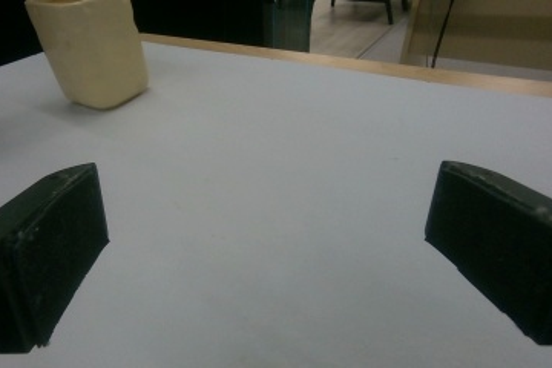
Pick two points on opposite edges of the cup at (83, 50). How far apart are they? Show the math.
Actual span ≈ 10.1 cm
Opposite edges: (47, 60), (138, 36)
Apparent span = √((138 - 47)² + (60 - 36)²) = 94 px
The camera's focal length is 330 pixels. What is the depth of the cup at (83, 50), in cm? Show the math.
Depth = focal length × actual span / apparent span = 330 × 10.1 / 94 = 35.5 cm
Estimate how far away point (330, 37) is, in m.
2.865
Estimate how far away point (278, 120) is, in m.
0.334
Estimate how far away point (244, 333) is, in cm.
16.6
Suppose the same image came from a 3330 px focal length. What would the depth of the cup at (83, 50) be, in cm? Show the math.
Depth = focal length × actual span / apparent span = 3330 × 10.1 / 94 = 357.8 cm
